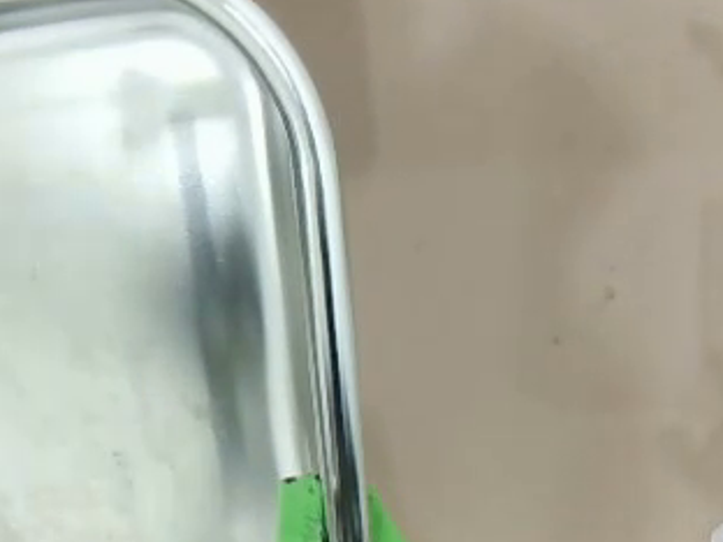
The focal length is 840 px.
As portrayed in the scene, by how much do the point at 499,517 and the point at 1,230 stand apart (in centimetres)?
22.1

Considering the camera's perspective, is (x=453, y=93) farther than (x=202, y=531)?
No

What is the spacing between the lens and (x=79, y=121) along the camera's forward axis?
11.19 inches

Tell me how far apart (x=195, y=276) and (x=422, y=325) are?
0.277 ft

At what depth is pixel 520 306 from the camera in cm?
30.4

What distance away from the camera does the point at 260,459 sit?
1.033 feet

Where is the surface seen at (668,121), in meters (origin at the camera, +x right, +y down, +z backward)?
(0.112, -0.056, -0.291)

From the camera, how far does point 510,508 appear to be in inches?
12.52

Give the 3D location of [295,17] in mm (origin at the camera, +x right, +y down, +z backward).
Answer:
(-23, -89, -287)

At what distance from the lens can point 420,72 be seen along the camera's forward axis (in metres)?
0.290

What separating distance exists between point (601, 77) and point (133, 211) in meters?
0.174

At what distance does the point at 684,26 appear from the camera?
28.5 centimetres

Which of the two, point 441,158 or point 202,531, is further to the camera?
point 202,531

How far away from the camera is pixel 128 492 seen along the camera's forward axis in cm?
32.1

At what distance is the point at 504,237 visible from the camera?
0.300 metres

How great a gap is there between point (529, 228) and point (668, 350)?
73mm

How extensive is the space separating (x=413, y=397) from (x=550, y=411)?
53 millimetres

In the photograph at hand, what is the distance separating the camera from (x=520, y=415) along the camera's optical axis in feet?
1.021

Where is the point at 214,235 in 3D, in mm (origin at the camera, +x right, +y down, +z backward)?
(-52, -13, -295)

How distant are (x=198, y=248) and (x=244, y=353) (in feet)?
0.137
